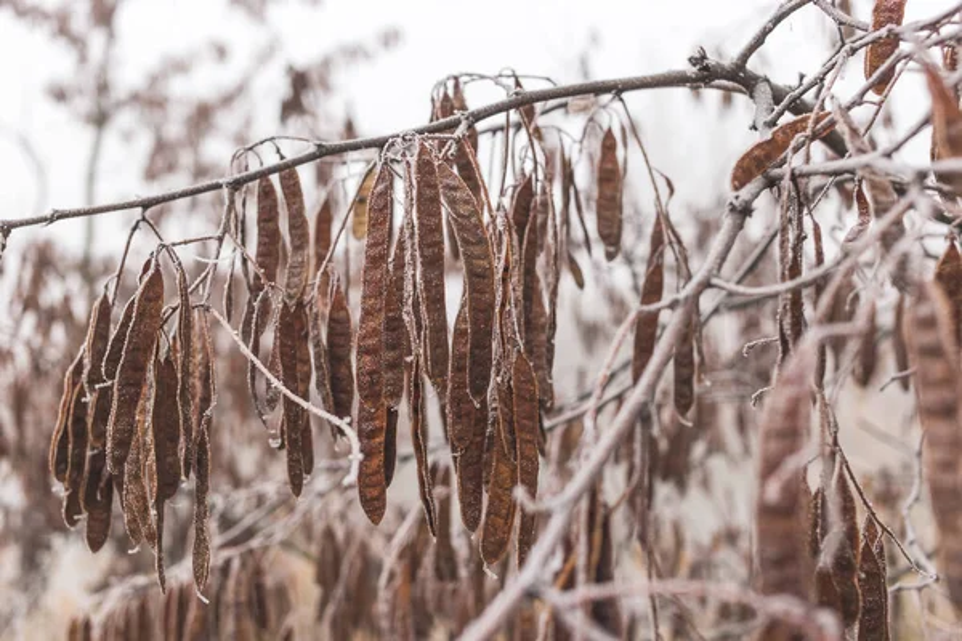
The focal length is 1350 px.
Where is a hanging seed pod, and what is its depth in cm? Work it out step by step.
Position in the image: (374, 348)
Edge pixels: (371, 521), (383, 162)
Span in pixels = sqrt((383 - 371)^2 + (521 - 162)^2) = 359 px
Actual span: about 11.5 cm
Depth = focal length * actual span / span in pixels = 1350 * 11.5 / 359 = 43.2 cm
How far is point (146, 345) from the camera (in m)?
0.46
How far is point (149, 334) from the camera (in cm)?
46.1
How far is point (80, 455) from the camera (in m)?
0.50
